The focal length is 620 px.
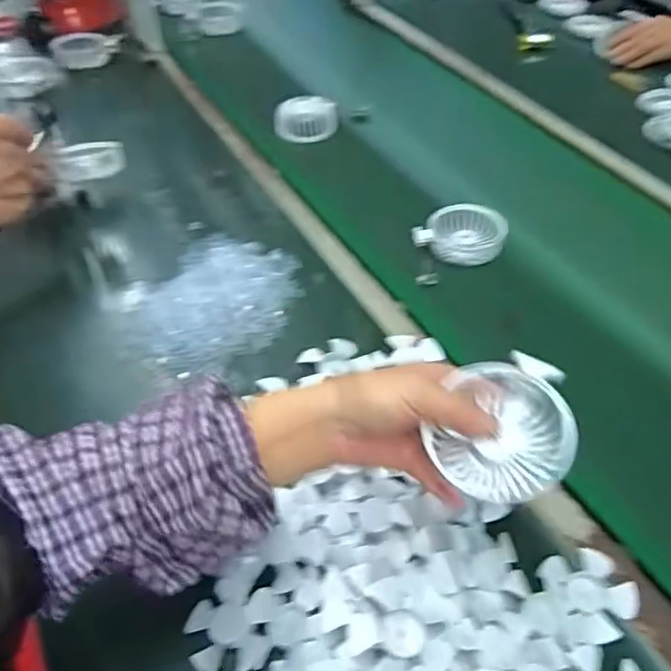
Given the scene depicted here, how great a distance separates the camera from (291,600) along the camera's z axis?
45.8 cm

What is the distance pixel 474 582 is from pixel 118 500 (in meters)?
0.258

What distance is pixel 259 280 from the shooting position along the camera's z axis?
2.350ft

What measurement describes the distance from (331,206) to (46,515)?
76.5cm

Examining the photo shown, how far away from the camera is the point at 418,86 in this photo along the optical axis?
1162mm

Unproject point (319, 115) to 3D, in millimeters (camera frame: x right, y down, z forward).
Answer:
(-23, -336, 1005)

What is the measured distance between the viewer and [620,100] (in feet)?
3.764

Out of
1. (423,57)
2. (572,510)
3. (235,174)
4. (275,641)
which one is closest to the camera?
(275,641)

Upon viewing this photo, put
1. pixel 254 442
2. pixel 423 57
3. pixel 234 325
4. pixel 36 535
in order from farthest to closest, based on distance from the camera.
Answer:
pixel 423 57 → pixel 234 325 → pixel 254 442 → pixel 36 535

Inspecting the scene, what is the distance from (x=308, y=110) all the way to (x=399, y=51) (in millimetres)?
347

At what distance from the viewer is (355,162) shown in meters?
1.013

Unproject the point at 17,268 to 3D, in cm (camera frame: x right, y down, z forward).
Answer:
(-40.1, -8.0, 81.4)

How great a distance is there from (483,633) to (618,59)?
3.630 ft

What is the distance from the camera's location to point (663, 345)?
66.3 cm

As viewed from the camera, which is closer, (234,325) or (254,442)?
(254,442)

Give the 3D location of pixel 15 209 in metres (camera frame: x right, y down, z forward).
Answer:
(-0.353, -0.135, 0.719)

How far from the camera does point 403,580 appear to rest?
43.8cm

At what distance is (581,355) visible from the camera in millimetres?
691

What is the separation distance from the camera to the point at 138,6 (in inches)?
56.10

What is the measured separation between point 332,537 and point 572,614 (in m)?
0.194

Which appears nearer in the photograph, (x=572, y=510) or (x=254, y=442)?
(x=254, y=442)

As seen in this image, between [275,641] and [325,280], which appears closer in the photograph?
[275,641]

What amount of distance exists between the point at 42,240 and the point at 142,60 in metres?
0.494
